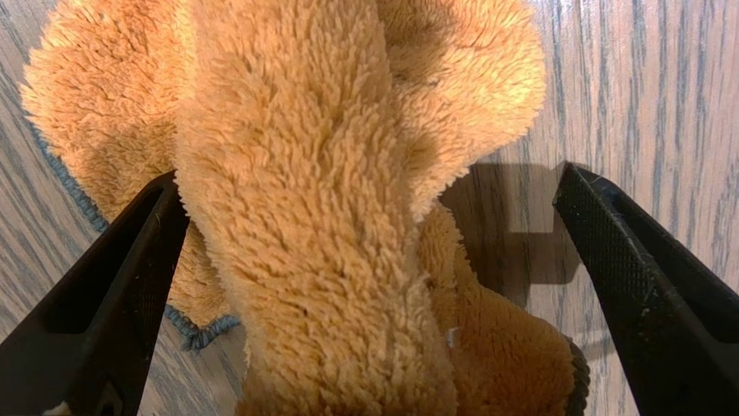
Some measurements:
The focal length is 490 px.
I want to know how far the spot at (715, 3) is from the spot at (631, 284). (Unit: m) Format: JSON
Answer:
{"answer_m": 0.058}
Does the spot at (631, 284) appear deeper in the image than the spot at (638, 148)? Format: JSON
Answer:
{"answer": false}
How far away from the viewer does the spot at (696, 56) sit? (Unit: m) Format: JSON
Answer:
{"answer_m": 0.103}
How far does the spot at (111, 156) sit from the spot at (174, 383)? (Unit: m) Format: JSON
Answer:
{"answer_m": 0.078}
